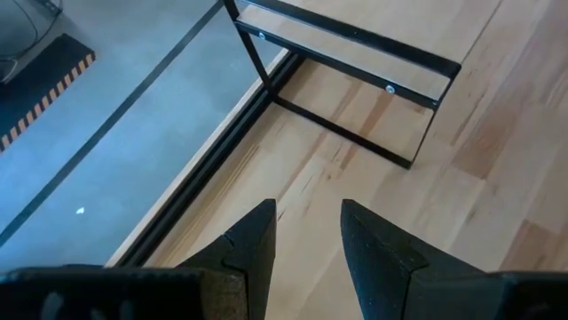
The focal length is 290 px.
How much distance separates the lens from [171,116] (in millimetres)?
1586

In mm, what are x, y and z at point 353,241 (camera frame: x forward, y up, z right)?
(90, -25, 21)

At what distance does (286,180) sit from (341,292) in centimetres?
14.0

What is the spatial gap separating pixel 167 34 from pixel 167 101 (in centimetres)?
56.8

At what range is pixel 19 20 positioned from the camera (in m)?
2.230

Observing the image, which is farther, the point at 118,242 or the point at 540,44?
the point at 118,242

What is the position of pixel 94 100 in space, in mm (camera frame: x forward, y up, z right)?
(1783, 384, -1198)

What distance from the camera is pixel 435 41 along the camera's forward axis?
21.8cm

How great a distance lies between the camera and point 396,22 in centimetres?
23.2

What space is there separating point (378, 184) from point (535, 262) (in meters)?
0.160

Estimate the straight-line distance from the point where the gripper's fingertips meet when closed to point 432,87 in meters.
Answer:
0.151

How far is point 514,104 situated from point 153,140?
156.2 cm

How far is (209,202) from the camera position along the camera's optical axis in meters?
0.369

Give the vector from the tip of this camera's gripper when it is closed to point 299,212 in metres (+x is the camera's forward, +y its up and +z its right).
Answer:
(0.230, -0.039, 0.006)

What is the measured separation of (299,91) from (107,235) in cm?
138.1

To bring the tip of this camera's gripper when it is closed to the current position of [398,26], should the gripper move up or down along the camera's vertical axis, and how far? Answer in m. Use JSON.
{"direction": "up", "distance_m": 0.129}

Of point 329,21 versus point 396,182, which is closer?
point 329,21

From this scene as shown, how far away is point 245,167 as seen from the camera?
0.378 metres

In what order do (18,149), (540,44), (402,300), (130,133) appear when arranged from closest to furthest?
1. (402,300)
2. (540,44)
3. (130,133)
4. (18,149)

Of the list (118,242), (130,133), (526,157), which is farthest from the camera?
(130,133)

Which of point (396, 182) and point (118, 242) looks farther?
point (118, 242)

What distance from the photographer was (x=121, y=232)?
1363mm

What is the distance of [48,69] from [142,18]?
0.754m

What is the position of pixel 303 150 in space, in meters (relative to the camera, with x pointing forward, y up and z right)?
(0.370, 0.015, 0.023)

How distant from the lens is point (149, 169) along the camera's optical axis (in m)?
1.475

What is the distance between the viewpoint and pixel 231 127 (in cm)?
39.1

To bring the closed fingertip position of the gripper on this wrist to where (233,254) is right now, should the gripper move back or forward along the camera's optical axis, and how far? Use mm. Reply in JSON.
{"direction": "back", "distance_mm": 45}
